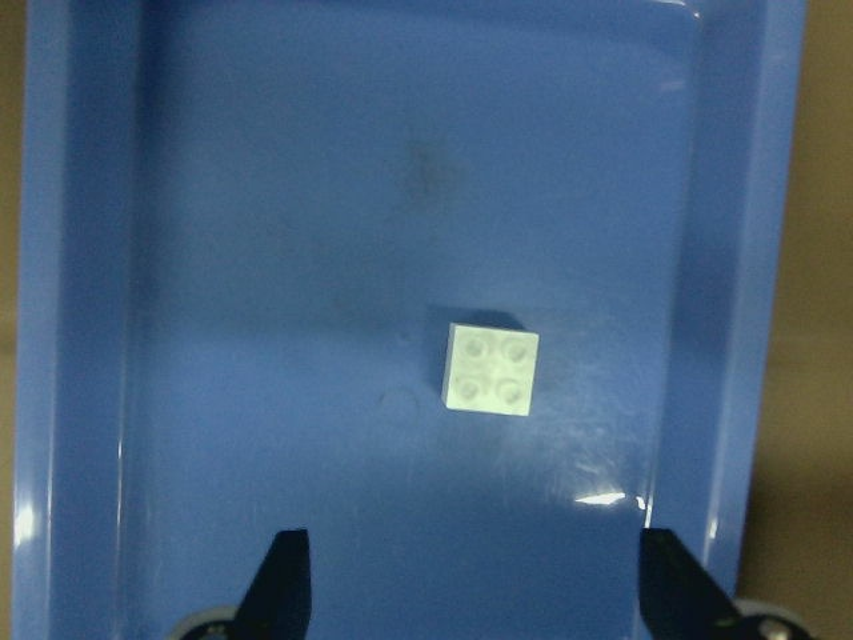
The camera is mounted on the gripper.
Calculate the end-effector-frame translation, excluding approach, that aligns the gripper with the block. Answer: 0.9 cm right / 3.2 cm up
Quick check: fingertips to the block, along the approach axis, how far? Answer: 7.6 cm
